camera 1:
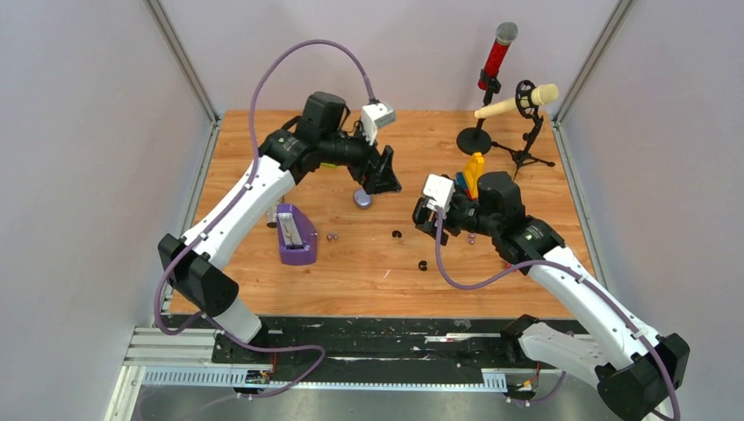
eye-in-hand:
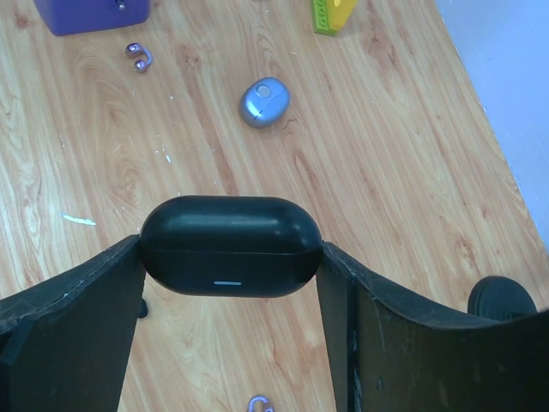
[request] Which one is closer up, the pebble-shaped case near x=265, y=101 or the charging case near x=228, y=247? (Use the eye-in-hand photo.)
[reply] the charging case
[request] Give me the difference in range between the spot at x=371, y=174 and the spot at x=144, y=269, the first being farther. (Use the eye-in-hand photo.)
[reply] ~33.2 cm
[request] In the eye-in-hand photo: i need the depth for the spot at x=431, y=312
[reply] ~7.6 cm
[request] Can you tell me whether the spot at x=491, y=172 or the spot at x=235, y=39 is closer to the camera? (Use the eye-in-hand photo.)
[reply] the spot at x=235, y=39
